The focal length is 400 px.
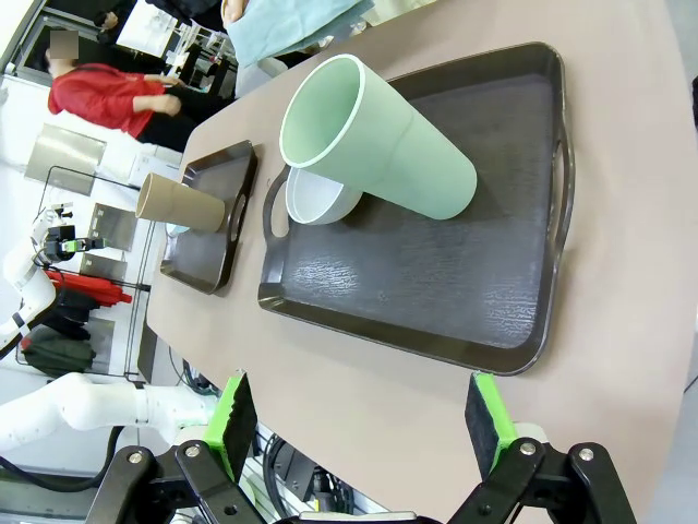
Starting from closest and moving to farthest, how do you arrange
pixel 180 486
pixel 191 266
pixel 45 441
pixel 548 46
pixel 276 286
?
pixel 180 486 → pixel 548 46 → pixel 276 286 → pixel 191 266 → pixel 45 441

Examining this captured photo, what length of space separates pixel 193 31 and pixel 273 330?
3.281m

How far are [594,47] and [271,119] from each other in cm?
56.1

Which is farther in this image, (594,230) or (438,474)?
(438,474)

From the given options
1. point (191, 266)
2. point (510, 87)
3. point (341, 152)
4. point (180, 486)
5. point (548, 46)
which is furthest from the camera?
point (191, 266)

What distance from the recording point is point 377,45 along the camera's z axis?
19.51 inches

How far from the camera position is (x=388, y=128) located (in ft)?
0.799

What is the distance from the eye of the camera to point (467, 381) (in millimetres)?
314

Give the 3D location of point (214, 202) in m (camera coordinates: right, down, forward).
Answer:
(-0.258, -0.134, 0.713)

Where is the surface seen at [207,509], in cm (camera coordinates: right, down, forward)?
(-3.1, 5.2, 7.3)

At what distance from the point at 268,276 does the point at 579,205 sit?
1.304 ft

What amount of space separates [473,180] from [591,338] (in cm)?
16.9

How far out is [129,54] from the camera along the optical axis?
3.459 metres

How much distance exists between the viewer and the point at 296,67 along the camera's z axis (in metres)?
0.661

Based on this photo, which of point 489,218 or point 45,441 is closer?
point 489,218

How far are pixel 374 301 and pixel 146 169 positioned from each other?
13.834 feet

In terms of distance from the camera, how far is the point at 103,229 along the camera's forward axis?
3.706 metres

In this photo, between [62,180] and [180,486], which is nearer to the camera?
[180,486]

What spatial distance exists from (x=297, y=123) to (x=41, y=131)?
444.8cm

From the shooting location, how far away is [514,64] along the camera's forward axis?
0.314m

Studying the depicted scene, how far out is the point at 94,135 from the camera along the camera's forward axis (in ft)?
11.374

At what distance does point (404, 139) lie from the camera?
256mm

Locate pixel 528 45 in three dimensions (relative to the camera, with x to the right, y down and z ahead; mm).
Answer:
(160, -204, 288)
